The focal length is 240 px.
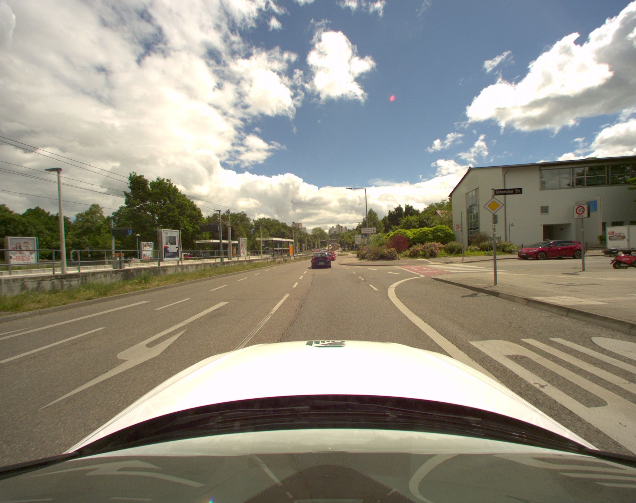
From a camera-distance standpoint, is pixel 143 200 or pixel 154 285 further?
pixel 143 200

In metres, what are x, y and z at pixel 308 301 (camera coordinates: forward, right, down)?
(7.34, -0.43, 1.56)

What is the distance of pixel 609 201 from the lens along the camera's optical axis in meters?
29.2

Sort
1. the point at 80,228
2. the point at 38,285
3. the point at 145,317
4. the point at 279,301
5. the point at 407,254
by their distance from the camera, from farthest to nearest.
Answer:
the point at 80,228
the point at 407,254
the point at 38,285
the point at 279,301
the point at 145,317

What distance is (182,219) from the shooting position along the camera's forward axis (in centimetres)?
3800

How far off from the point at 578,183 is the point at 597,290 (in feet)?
116

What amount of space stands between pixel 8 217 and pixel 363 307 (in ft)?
210

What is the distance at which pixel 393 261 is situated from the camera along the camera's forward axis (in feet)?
76.0

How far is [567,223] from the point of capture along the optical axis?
30540 mm

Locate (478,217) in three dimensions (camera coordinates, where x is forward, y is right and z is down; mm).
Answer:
(37476, 24565, -5066)

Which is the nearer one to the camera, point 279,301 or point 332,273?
point 279,301

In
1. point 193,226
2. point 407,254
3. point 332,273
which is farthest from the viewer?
point 193,226

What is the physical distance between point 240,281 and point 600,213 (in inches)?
1508

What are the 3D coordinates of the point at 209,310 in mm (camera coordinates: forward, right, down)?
(6398, -3045, 1591)

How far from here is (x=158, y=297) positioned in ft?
27.2

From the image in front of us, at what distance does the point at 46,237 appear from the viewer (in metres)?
45.1

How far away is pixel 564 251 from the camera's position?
1891 cm

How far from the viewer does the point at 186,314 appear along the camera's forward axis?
5999 millimetres

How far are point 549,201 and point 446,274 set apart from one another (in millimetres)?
29522

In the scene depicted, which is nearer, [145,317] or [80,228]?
[145,317]

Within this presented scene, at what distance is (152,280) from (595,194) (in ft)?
152

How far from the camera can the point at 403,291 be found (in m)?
8.64

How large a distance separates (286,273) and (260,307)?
9.82 meters
